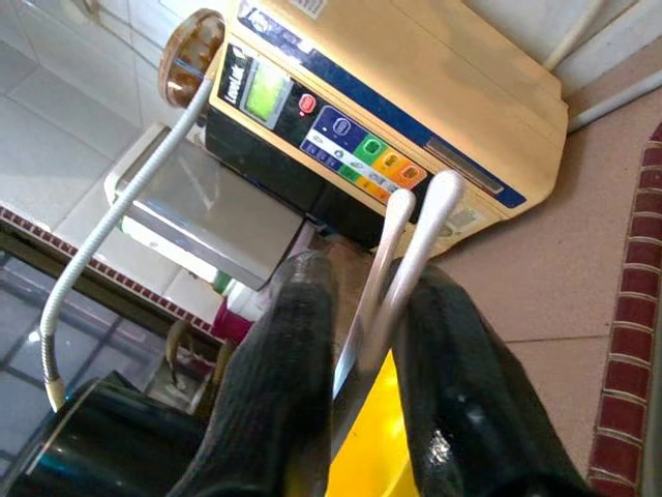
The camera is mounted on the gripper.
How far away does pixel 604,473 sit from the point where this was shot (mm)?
Approx. 194 millimetres.
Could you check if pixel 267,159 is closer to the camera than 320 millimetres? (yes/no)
No.
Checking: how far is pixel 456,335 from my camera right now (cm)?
Approx. 6.5 centimetres.
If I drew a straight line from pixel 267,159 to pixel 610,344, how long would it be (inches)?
Approx. 13.1 inches.
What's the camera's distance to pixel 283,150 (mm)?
Approx. 394 millimetres.
